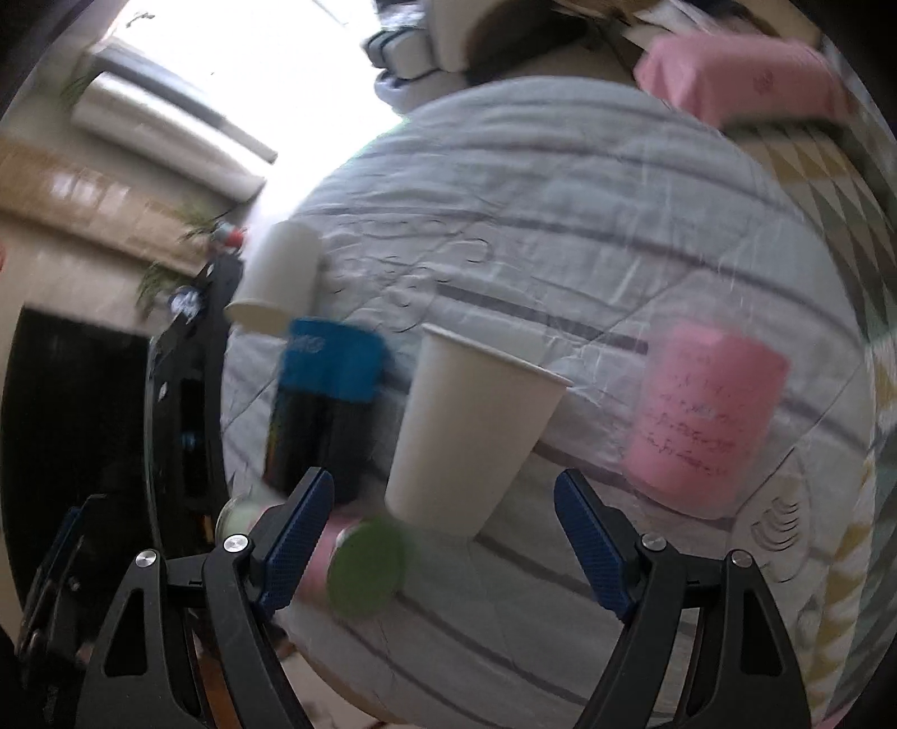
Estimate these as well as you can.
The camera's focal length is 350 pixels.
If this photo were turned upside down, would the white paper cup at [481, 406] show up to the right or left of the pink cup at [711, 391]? Right
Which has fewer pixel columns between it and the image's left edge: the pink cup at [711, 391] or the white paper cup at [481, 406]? The white paper cup
